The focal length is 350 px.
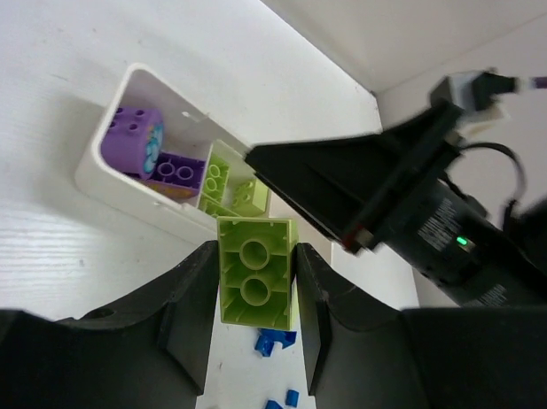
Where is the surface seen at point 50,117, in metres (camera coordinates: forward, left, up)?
(0.260, 0.167, 0.065)

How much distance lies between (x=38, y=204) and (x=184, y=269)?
0.618ft

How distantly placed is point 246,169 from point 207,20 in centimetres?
21.5

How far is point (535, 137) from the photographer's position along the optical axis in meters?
0.666

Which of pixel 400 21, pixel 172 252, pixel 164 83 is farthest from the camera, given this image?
pixel 400 21

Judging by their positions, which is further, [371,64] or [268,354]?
[371,64]

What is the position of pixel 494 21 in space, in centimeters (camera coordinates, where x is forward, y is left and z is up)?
(69.1, -44.2, 36.7)

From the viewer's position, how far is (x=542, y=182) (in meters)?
0.649

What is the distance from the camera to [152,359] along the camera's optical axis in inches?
2.49

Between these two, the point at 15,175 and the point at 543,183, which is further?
the point at 543,183

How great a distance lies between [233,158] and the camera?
342mm

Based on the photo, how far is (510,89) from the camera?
238 mm

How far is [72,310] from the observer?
236 millimetres

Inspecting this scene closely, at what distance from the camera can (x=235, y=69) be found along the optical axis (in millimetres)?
450

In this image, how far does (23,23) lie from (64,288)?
20.1 centimetres

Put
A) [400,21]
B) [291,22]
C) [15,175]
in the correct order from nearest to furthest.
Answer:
[15,175] → [291,22] → [400,21]

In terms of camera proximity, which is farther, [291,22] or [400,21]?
[400,21]

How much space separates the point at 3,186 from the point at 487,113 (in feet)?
1.066

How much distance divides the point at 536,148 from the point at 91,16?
2.502ft

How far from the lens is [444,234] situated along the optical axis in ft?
0.700

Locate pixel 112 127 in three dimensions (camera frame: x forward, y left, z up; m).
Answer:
(0.251, 0.116, 0.055)

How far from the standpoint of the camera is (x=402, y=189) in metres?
0.200

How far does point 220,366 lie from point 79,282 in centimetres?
14.7
